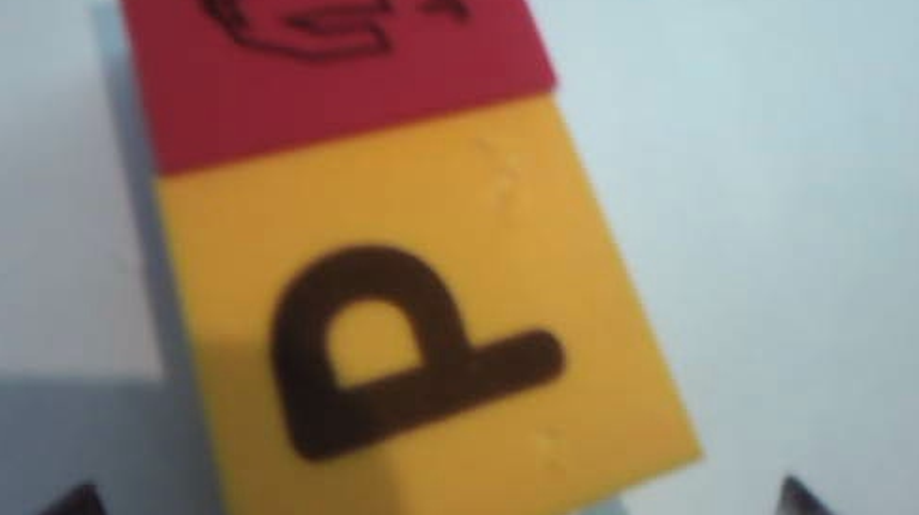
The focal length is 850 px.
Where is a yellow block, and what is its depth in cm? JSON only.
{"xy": [470, 206], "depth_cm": 10.6}
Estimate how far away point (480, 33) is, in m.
0.12
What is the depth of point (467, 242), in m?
0.10
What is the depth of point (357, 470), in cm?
9.1
